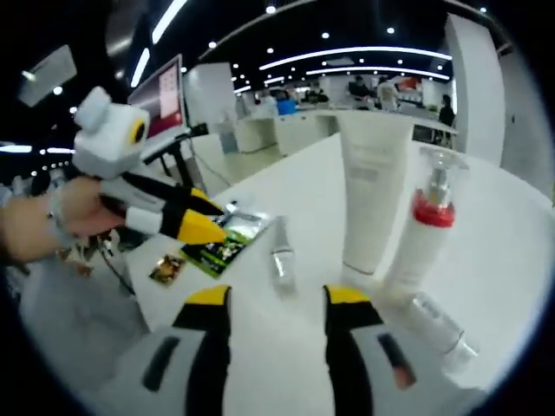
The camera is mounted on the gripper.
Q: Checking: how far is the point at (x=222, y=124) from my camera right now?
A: 3.815 meters
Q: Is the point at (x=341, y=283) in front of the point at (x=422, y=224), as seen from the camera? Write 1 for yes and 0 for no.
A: 0
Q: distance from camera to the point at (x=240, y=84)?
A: 4.192 meters
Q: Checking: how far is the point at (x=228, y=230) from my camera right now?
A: 0.326 meters
